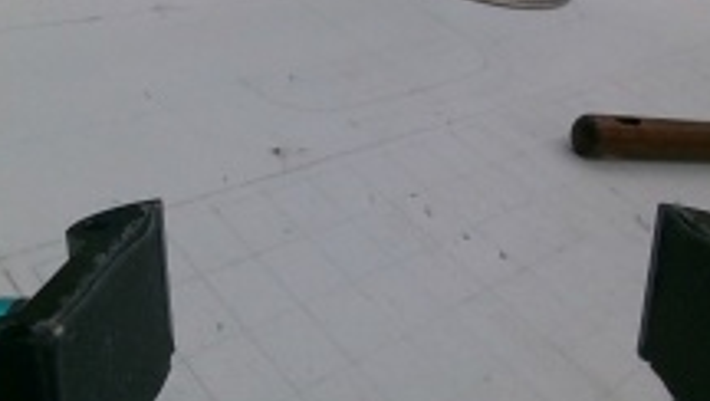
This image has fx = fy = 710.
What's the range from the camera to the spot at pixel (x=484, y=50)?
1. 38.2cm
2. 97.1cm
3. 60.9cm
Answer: 1
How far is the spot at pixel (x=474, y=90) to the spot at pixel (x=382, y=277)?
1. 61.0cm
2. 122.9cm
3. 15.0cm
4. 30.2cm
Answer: 3
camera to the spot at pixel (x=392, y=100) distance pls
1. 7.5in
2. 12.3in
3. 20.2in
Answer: 2
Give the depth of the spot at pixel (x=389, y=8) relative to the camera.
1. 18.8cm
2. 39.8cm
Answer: 2
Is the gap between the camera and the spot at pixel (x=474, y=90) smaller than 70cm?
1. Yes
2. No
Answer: 1
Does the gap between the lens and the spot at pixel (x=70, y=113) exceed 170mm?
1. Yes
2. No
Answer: 1
